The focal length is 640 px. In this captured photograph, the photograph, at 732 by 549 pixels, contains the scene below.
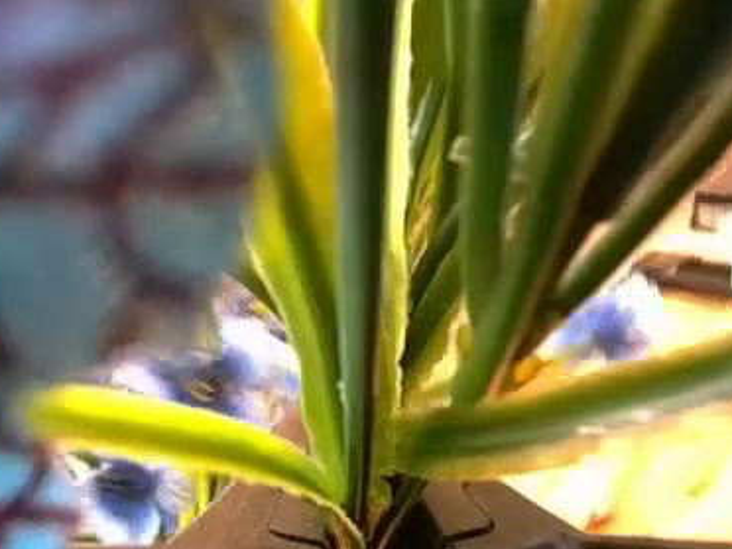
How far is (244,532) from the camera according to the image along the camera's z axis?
0.191 feet

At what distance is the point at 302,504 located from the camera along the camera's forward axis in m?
0.065

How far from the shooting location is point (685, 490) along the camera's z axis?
0.502m

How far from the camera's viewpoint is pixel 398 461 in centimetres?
7.8

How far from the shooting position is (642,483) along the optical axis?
0.516 meters

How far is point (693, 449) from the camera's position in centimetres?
54.2

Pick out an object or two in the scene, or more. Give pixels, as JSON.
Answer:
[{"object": "blue stem", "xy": [359, 246]}]
